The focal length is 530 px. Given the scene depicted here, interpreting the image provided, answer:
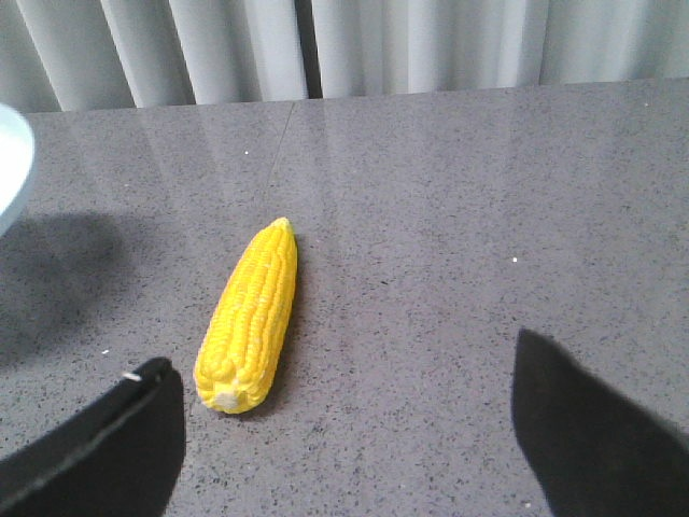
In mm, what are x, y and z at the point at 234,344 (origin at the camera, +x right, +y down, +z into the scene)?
(-63, 58, 314)

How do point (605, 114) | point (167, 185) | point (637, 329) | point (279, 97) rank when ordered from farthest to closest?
point (279, 97)
point (605, 114)
point (167, 185)
point (637, 329)

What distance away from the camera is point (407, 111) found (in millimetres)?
654

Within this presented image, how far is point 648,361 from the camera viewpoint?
1.112ft

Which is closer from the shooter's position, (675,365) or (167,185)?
(675,365)

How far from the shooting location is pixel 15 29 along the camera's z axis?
70.1 cm

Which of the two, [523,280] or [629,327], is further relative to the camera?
[523,280]

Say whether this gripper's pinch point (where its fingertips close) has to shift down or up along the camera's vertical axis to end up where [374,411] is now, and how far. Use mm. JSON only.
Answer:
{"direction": "down", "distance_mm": 70}

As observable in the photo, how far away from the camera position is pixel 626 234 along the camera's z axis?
43.6 cm

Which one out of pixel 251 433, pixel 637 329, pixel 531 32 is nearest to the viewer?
pixel 251 433

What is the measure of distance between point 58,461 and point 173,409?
0.03 metres

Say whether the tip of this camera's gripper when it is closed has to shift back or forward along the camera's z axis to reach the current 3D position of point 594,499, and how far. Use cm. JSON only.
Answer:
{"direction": "back", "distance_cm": 3.2}

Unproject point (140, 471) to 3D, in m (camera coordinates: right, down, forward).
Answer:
(-0.035, 0.039, 0.094)

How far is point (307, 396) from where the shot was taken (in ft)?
1.11

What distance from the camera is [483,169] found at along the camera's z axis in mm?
532

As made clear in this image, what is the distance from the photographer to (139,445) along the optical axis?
9.3 cm

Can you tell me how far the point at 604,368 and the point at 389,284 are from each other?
157mm

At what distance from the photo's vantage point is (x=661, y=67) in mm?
677

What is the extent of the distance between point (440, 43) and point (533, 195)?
0.28 metres

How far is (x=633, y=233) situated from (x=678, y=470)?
1.374 ft

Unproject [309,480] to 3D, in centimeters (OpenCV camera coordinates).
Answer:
(-1.8, 13.0, 29.7)

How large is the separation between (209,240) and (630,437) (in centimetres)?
43.4

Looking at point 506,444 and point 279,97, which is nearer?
point 506,444

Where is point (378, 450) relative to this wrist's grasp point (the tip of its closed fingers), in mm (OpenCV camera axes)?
(18, 86, 190)

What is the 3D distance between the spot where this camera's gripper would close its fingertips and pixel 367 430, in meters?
0.22

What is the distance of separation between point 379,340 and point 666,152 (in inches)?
14.51

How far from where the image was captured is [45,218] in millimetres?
532
